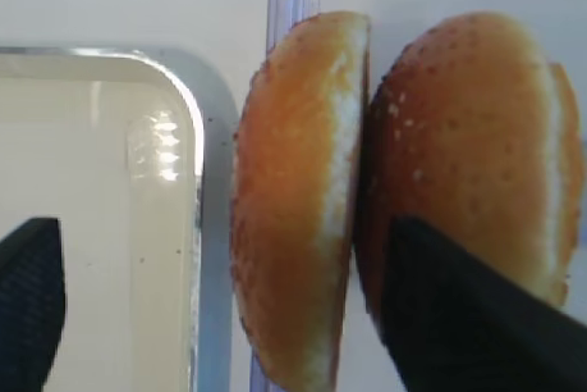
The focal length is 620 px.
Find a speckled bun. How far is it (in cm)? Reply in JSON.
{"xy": [471, 151], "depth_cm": 12.4}
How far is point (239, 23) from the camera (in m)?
0.224
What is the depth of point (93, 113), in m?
0.233
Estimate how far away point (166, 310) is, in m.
0.233
